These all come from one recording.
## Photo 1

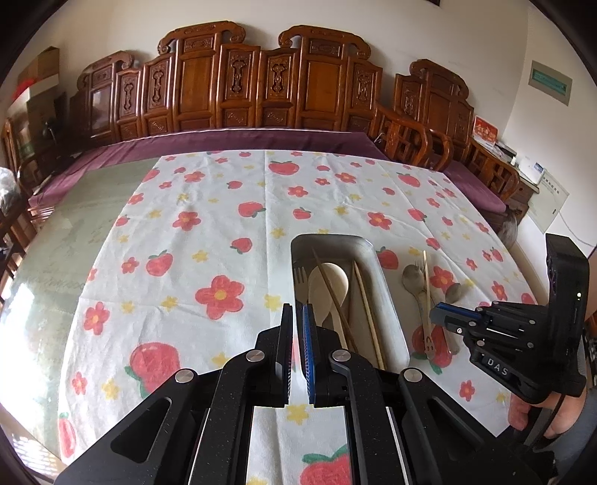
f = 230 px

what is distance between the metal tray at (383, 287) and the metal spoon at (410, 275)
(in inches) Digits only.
3.7
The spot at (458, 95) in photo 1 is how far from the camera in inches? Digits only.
39.7
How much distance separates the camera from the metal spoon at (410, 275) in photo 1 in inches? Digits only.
13.6
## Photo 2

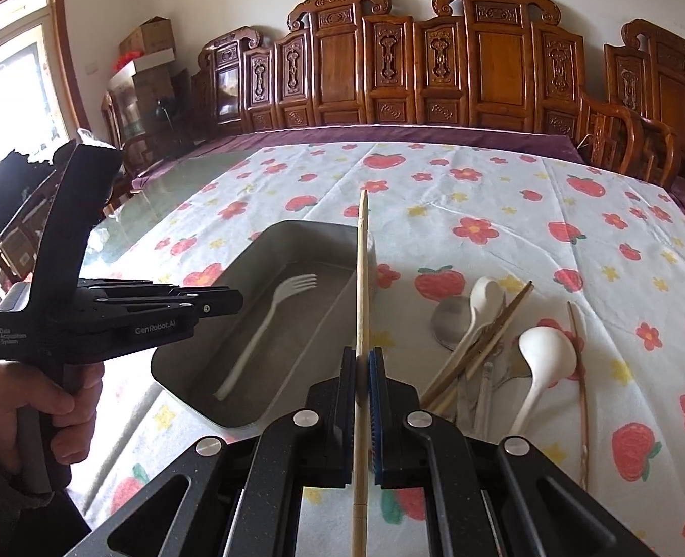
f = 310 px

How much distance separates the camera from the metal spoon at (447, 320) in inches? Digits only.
9.8
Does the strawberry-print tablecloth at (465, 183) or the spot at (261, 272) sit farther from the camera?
strawberry-print tablecloth at (465, 183)
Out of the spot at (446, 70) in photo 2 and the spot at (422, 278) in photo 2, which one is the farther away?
spot at (446, 70) in photo 2
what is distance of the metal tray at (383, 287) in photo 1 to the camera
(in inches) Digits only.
11.3
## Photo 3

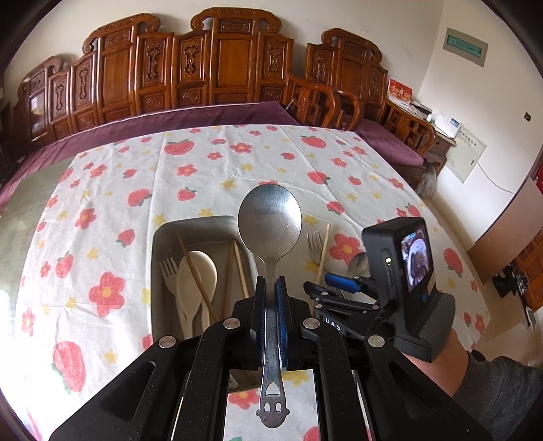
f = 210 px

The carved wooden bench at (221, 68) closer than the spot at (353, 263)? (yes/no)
No
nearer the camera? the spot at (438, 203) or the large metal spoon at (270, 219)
large metal spoon at (270, 219)
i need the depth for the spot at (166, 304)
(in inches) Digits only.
9.1
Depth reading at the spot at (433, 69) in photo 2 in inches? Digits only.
39.7
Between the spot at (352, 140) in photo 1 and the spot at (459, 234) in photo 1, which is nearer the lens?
spot at (459, 234) in photo 1
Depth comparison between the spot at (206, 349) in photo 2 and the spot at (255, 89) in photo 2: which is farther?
spot at (255, 89) in photo 2
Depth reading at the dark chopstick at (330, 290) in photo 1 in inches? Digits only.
11.6
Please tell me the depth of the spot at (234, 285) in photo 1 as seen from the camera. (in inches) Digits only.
12.5
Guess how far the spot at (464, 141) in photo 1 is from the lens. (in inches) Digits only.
47.5
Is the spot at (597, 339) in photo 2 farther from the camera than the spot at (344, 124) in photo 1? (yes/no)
No
